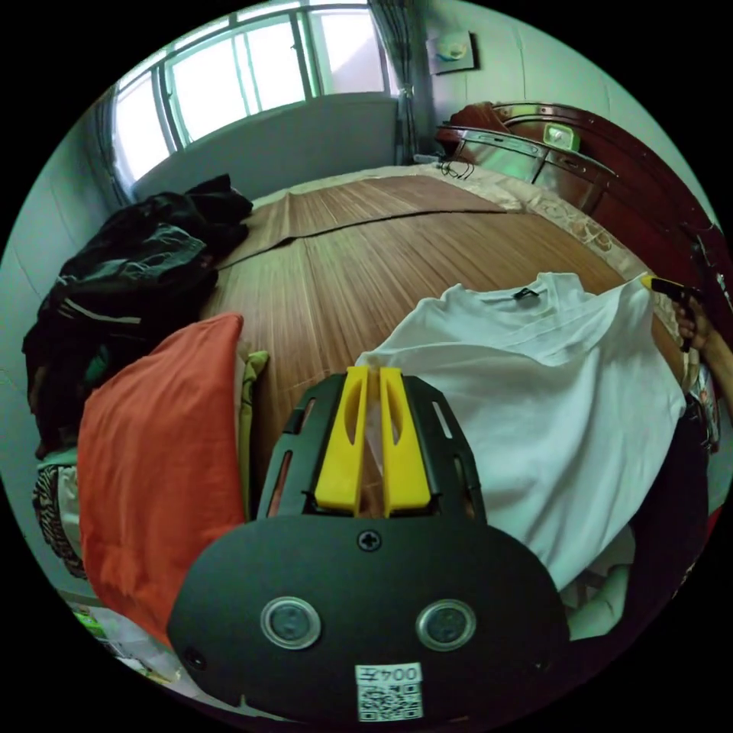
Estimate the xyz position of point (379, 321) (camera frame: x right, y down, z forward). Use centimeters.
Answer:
(1.9, -8.6, 35.0)

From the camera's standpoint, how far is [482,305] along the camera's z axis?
1.138ft

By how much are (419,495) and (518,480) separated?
0.21 m

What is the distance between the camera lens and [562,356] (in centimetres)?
27.0

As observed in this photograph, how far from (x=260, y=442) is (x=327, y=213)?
2.564ft

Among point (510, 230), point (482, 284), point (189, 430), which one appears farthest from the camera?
point (510, 230)

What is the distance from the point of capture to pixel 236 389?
23.5 cm

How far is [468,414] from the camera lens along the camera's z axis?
25.2cm

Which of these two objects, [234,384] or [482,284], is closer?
[234,384]

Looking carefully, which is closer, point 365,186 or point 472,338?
point 472,338

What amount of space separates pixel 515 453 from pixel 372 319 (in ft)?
0.94

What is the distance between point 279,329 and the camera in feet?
1.20

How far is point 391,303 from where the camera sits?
0.37 meters

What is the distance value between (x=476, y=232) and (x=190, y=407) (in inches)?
29.96

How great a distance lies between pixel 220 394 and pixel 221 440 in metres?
0.05

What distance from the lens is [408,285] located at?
39.3cm

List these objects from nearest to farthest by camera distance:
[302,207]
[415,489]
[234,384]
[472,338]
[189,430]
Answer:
[415,489] < [189,430] < [234,384] < [472,338] < [302,207]

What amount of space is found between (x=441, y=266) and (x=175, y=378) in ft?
1.70

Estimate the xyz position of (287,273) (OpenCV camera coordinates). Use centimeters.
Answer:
(-19.1, -23.5, 45.9)

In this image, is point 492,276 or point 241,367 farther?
point 492,276

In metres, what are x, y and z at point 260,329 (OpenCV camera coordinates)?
(-0.204, -0.083, 0.375)

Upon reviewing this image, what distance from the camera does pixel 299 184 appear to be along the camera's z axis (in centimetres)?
110.3

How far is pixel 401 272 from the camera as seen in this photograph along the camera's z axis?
1.373ft
